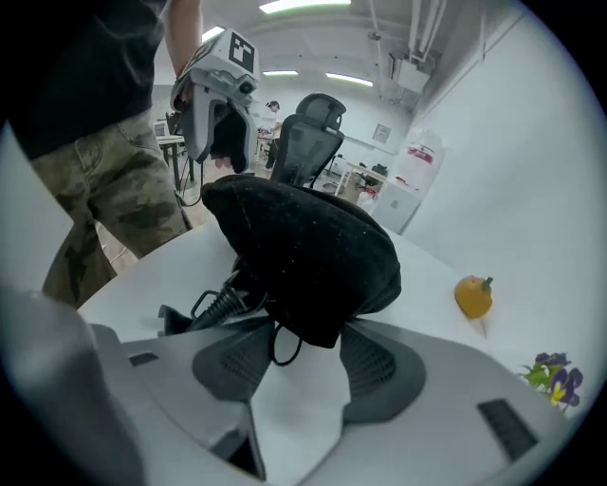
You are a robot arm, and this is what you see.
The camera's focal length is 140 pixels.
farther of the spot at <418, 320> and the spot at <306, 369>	the spot at <418, 320>
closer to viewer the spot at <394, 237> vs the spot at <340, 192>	the spot at <394, 237>
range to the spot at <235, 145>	163 millimeters
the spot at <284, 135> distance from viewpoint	582 millimeters
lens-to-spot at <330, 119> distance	628 millimeters
